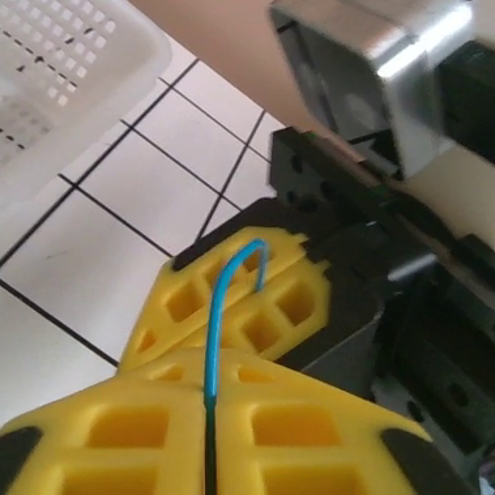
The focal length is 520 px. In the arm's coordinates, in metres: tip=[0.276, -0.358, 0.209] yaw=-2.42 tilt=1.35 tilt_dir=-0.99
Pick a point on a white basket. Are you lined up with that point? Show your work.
White basket: pixel (50, 77)
Spot straight below the gripper: below the picture
Offset right in the picture ≈ -0.046 m
Offset up in the picture ≈ 0.305 m
Picture right, in the arm's axes = (cos(yaw), sin(yaw)) = (cos(-2.42), sin(-2.42)) = (-0.751, -0.661)
Picture up, in the arm's axes = (-sin(yaw), cos(yaw)) = (0.661, -0.751)
Move = offset right · picture right + offset up · picture up = -0.046 · (-0.751, -0.661) + 0.305 · (0.661, -0.751) = (0.236, -0.199) m
Goal = tip + move = (0.276, -0.358) + (0.236, -0.199) = (0.512, -0.557) m
Length of the move = √(0.236² + (-0.199)²) = 0.309 m
Lined up (within 0.02 m)? 0.309 ≥ 0.02, so no
